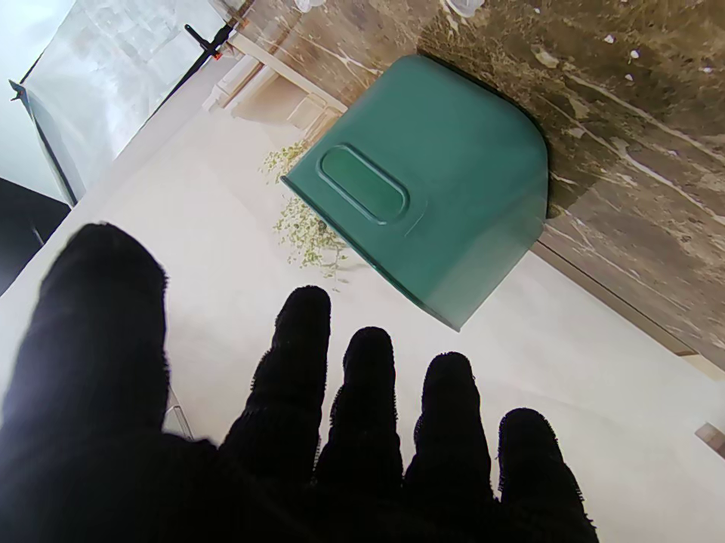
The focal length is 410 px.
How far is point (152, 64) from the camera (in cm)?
178.6
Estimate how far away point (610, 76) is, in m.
0.196
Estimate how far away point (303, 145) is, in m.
0.845
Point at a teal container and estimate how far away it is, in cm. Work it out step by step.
Location: (421, 178)
Edge pixels: (365, 259), (509, 104)
Apparent size = √((509 − 365)² + (259 − 104)²) = 212 px
True size ≈ 14.3 cm
Distance from the camera = focal length × true size ÷ apparent size = 410 × 14.3 ÷ 212 = 27.7 cm
